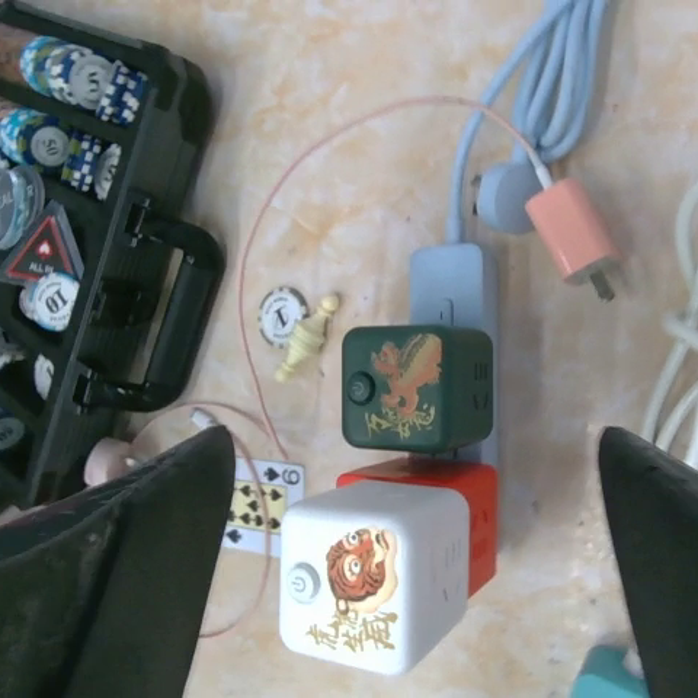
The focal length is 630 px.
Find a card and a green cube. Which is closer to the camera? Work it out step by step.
Card: at (250, 524), depth ≈ 42.8 cm
Green cube: at (418, 367), depth ≈ 27.6 cm
Compare the depths: 27.6 < 42.8
Closer: green cube
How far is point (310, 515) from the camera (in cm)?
22.9
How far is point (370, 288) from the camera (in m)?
0.388
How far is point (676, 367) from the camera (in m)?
0.299
